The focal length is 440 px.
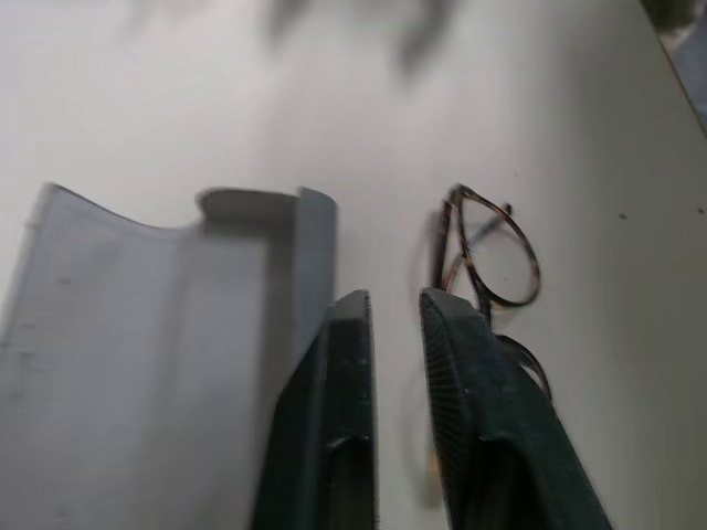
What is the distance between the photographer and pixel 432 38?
242 mm

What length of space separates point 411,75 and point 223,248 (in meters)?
0.14

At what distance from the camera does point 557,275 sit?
0.603 feet

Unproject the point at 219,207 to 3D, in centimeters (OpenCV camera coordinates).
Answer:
(-5.9, -2.6, 19.1)

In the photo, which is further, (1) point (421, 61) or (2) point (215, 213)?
(1) point (421, 61)

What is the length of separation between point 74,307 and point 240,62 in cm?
15.2

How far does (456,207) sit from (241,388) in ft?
0.39

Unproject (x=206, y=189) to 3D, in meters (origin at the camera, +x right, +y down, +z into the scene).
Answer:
(-0.067, -0.035, 0.200)

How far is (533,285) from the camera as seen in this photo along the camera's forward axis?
0.18m

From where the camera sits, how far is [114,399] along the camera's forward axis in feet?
0.52

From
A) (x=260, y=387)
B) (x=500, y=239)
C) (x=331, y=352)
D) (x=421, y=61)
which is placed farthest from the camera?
(x=421, y=61)

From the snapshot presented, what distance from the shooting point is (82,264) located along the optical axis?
183 mm

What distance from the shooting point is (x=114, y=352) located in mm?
167

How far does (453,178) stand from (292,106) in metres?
0.09

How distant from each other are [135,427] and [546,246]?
7.08 inches

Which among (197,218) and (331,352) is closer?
(331,352)

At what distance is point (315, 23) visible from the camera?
249 millimetres

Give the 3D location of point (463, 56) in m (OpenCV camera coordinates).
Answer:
(0.061, -0.114, 0.236)

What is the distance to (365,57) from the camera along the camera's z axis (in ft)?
0.78

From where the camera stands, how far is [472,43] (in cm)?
24.0

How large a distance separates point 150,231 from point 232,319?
0.06 meters

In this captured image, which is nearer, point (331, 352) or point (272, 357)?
point (331, 352)

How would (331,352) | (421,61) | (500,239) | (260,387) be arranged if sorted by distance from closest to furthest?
(331,352), (260,387), (500,239), (421,61)
